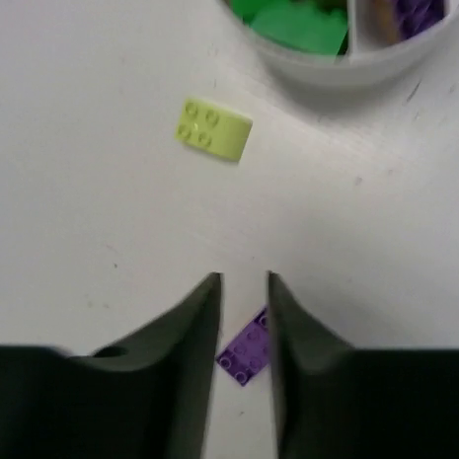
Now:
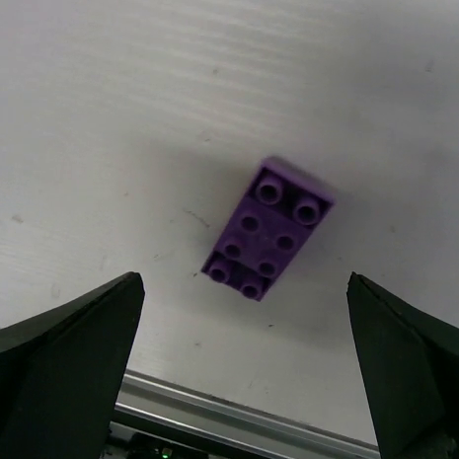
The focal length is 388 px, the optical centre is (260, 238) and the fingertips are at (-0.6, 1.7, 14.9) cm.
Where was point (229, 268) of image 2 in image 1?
[232, 361]
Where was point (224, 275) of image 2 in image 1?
[228, 364]
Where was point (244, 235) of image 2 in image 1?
[246, 343]
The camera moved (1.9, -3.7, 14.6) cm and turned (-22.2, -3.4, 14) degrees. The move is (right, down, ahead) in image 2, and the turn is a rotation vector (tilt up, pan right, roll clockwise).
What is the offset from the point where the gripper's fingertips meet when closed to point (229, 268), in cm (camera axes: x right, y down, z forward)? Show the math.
Match in image 1: (232, 361)
Lens distortion: small
Without the rotation = (232, 361) rotated by (22.2, 3.4, -14) degrees = (267, 208)
Shift in y = 208 - 268 = -60 px
Pixels from centre = 208 - 238 = -30 px
Depth = (focal length · move down - pixels from centre · move ahead) / shift = (388 · (-3.7) - (-30) · 14.6) / (-60) = (-1435.6 - (-438)) / (-60) = -997.6 / (-60) = 16.6 cm
Right of the camera = (x - centre x) · depth / focal length = (229 - 260) · 16.6 / 388 = -1.3 cm
Down from the camera = (y - centre y) · depth / focal length = (268 - 238) · 16.6 / 388 = 1.3 cm
From the fingertips = (right, down, depth) - fingertips = (-1.3, 1.3, 16.6) - (-0.6, 1.7, 14.9) = (-0.7, -0.4, 1.7) cm
Would the fingertips close on that exact spot? maybe
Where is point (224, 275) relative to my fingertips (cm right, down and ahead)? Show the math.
Match in image 1: (228, 364)
Lens distortion: small
Without the rotation = (228, 364) rotated by (22.2, 3.4, -14) degrees = (264, 212)
Shift in y = 212 - 275 = -63 px
Pixels from centre = 212 - 238 = -26 px
Depth = (focal length · move down - pixels from centre · move ahead) / shift = (388 · (-3.7) - (-26) · 14.6) / (-63) = (-1435.6 - (-379.6)) / (-63) = -1056 / (-63) = 16.8 cm
Right of the camera = (x - centre x) · depth / focal length = (224 - 260) · 16.8 / 388 = -1.6 cm
Down from the camera = (y - centre y) · depth / focal length = (275 - 238) · 16.8 / 388 = 1.6 cm
From the fingertips = (right, down, depth) - fingertips = (-1.6, 1.6, 16.8) - (-0.6, 1.7, 14.9) = (-1.0, -0.1, 1.9) cm
Would the fingertips close on that exact spot? maybe
